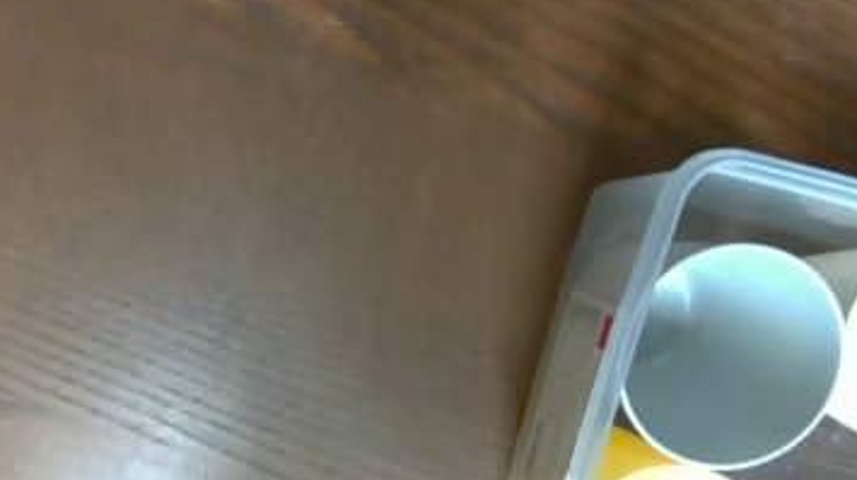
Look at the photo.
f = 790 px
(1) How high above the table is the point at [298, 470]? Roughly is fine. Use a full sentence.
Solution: The point at [298, 470] is 0 in above the table.
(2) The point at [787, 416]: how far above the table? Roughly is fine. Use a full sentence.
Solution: Relative to the table, the height of the point at [787, 416] is 3 in.
